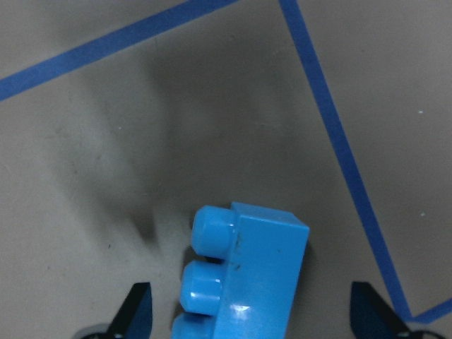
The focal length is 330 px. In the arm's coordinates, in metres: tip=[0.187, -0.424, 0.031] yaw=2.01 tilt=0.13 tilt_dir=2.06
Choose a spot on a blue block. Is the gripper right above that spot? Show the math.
Blue block: pixel (237, 298)
Where the gripper would land: (250, 282)
Gap right in the picture ≈ -0.007 m
Gap up in the picture ≈ -0.009 m
Picture right, in the arm's axes = (cos(yaw), sin(yaw)) = (cos(2.01), sin(2.01)) = (-0.425, 0.905)
Picture up, in the arm's axes = (-sin(yaw), cos(yaw)) = (-0.905, -0.425)
Move = gap right · picture right + gap up · picture up = -0.007 · (-0.425, 0.905) + (-0.009) · (-0.905, -0.425) = (0.011, -0.003) m
Goal = tip + move = (0.187, -0.424) + (0.011, -0.003) = (0.198, -0.427) m
Length of the move = √(0.011² + (-0.003)²) = 0.011 m
Lined up (within 0.02 m)? 0.011 < 0.02, so yes
